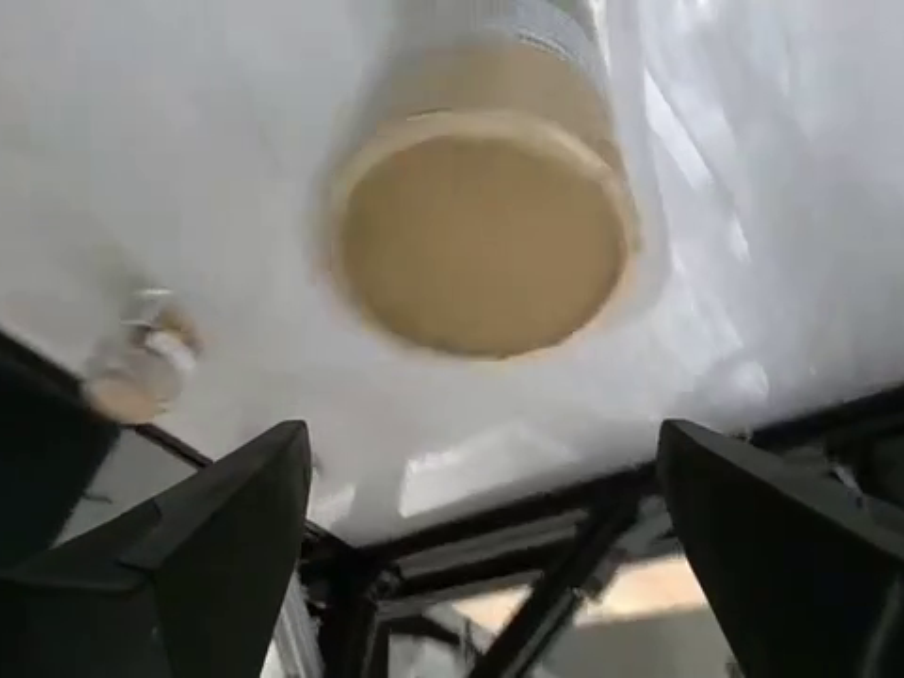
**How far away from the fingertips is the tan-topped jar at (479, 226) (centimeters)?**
3.9 cm.

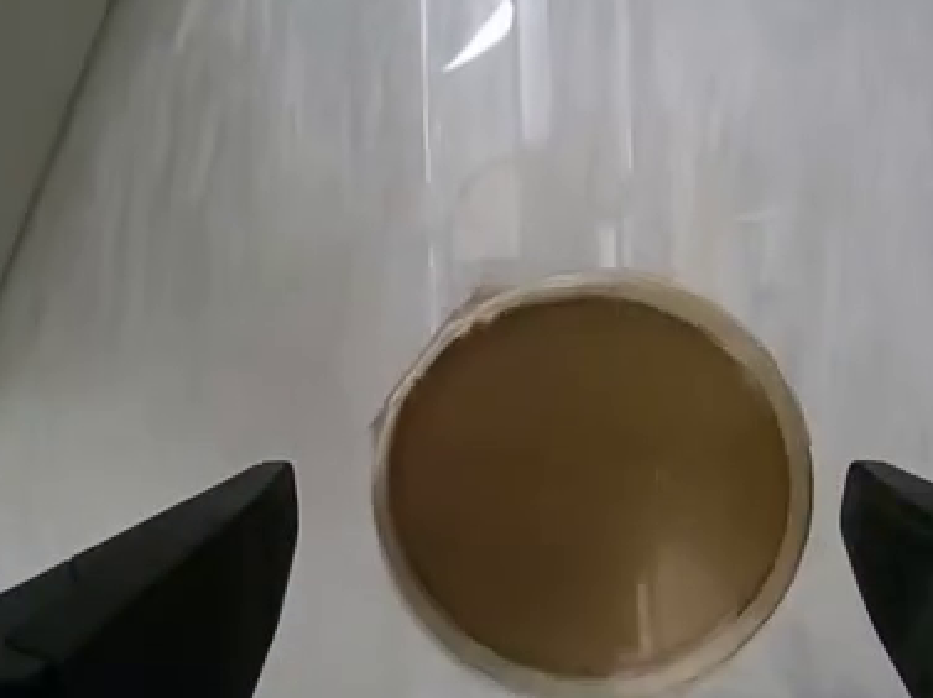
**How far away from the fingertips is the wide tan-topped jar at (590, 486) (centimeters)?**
0.4 cm.

